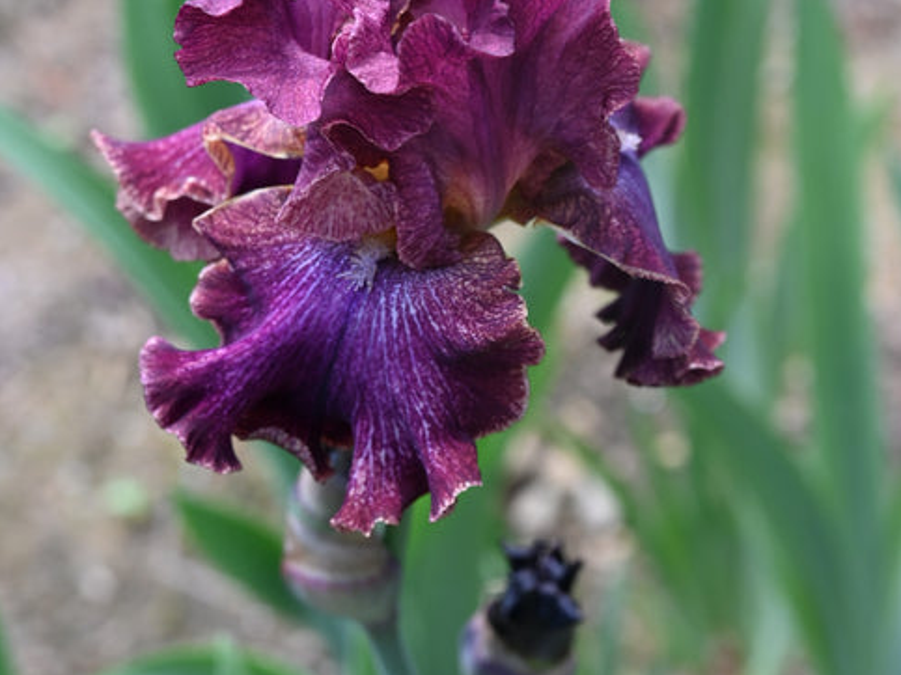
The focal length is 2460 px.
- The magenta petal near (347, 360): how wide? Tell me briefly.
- Edge to edge, the magenta petal near (347, 360) spans 6.8 centimeters.
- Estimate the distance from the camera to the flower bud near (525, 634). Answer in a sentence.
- Measured from the camera, the flower bud near (525, 634) is 50.8 centimeters away.
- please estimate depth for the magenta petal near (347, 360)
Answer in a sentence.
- The camera sees the magenta petal near (347, 360) at a depth of 44.4 centimeters.
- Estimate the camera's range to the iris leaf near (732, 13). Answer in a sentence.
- The camera sees the iris leaf near (732, 13) at a depth of 78.4 centimeters.
